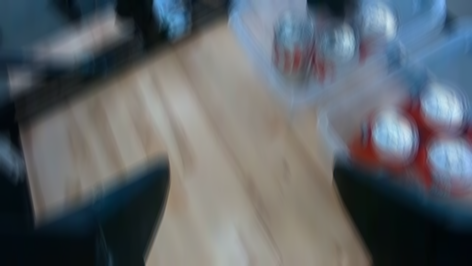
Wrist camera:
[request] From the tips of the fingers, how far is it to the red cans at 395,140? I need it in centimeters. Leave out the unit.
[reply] 25.8
